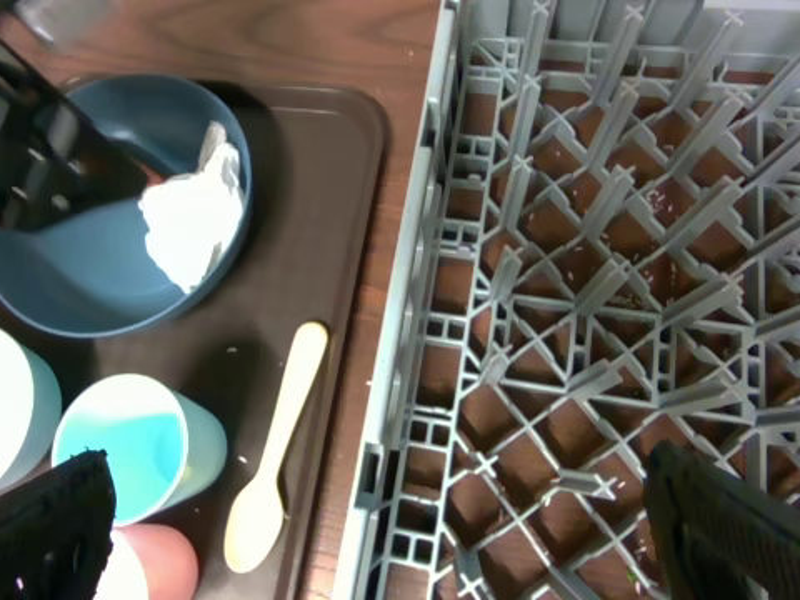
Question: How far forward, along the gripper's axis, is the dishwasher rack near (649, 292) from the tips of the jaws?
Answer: around 23.9 cm

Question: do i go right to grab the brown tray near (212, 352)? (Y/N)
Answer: N

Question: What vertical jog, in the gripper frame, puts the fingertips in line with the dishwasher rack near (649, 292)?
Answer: down by 6.7 cm

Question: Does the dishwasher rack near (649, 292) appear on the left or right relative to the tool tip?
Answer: right

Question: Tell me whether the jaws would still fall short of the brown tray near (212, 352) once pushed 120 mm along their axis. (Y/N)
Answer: Y

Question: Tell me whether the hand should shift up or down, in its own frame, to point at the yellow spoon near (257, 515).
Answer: down

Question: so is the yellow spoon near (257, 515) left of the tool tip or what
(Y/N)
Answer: Y

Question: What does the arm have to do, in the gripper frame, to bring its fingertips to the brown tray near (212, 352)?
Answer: left by 11.1 cm; down by 12.2 cm; forward by 25.6 cm

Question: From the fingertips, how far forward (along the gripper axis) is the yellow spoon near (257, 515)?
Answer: around 17.8 cm

